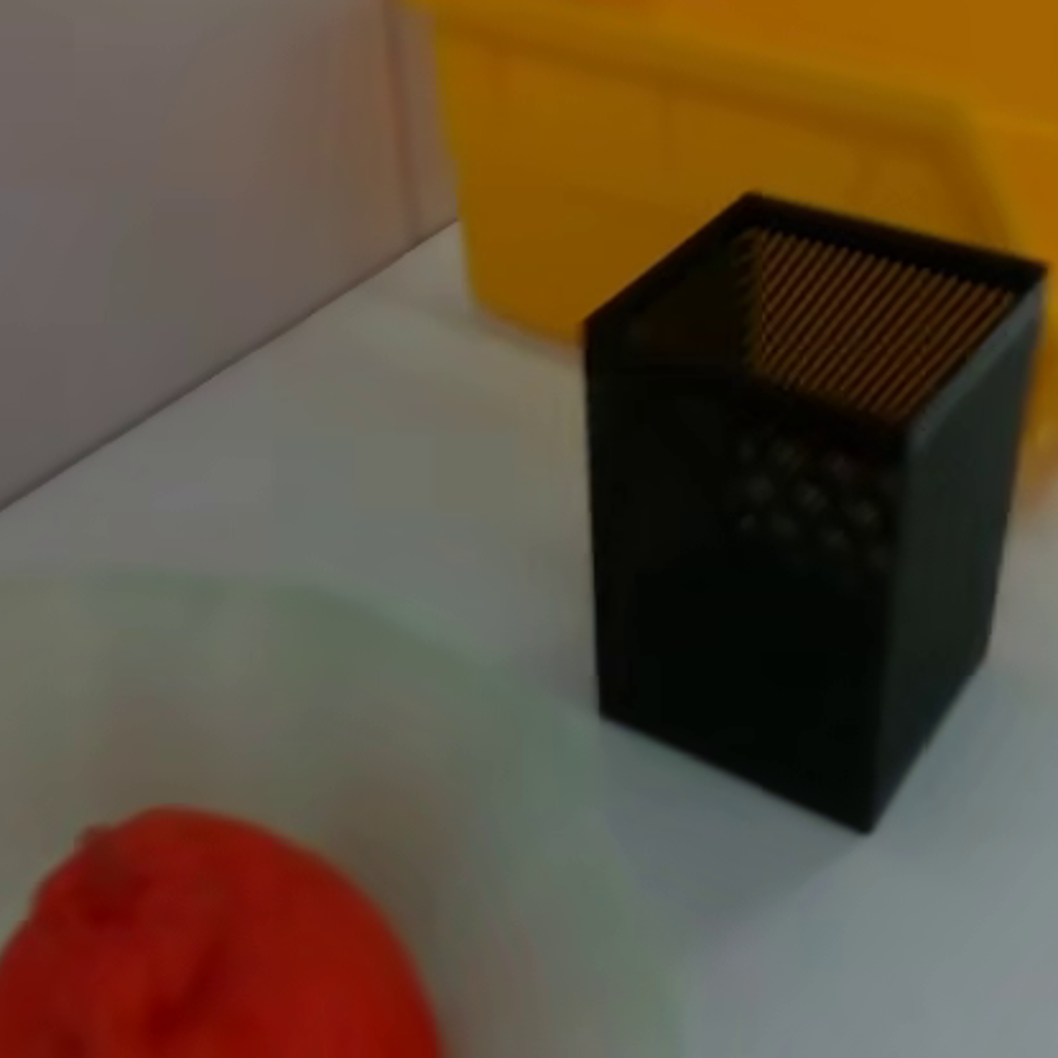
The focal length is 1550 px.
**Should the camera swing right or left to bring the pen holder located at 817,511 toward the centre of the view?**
Right.

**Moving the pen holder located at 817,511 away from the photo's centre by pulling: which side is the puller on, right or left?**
Right.

